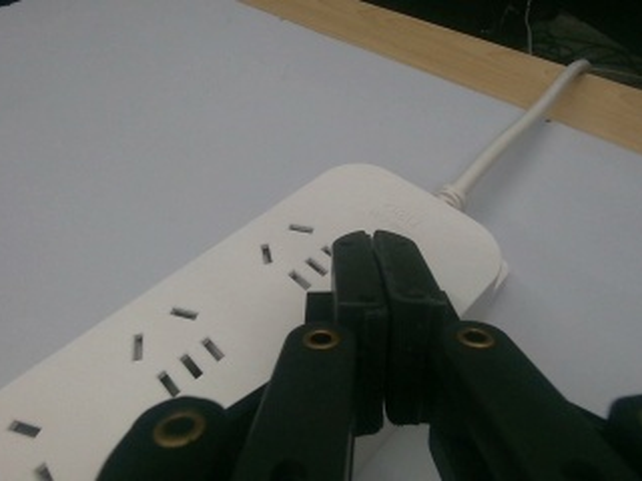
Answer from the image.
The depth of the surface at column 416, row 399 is 79 millimetres.
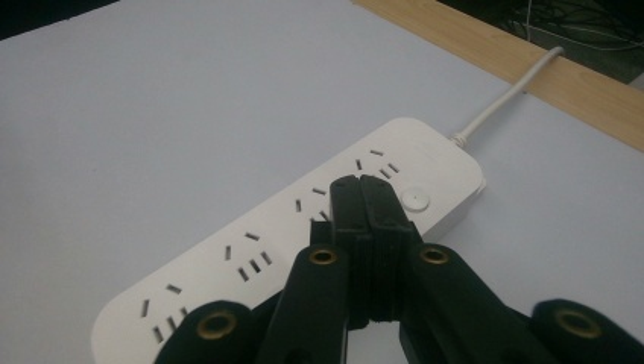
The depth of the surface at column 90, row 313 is 176 millimetres.
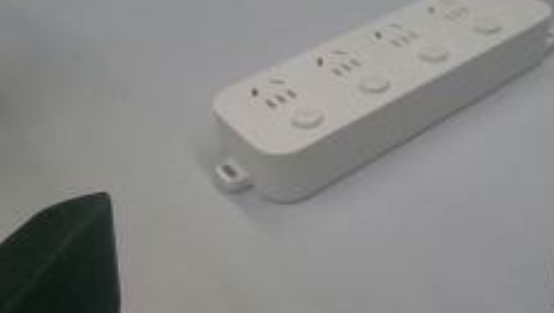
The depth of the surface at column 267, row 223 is 250 millimetres.
